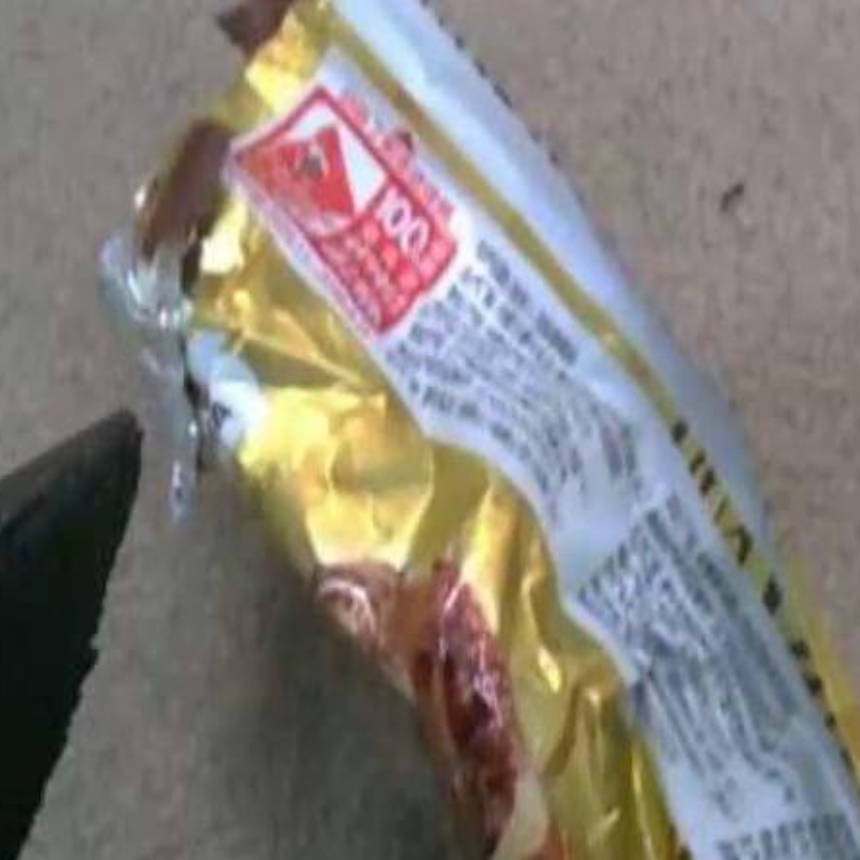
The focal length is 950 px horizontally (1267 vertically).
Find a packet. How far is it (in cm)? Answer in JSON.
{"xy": [372, 300], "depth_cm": 15.8}
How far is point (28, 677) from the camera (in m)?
0.092
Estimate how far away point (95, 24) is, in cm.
22.5
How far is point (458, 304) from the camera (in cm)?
16.2
